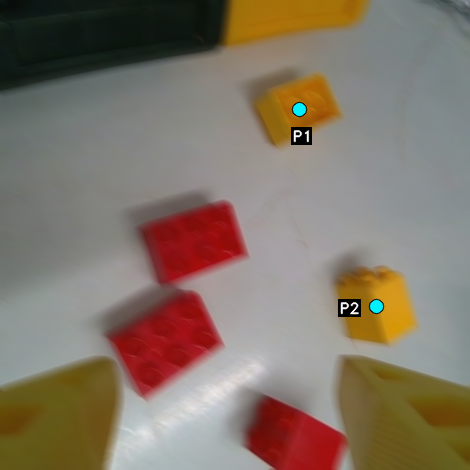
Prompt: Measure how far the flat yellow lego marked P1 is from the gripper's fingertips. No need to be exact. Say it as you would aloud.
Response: Eight inches

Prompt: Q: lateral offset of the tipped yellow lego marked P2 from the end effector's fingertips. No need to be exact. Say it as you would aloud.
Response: Four inches right

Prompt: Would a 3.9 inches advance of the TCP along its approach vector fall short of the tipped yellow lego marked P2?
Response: Yep

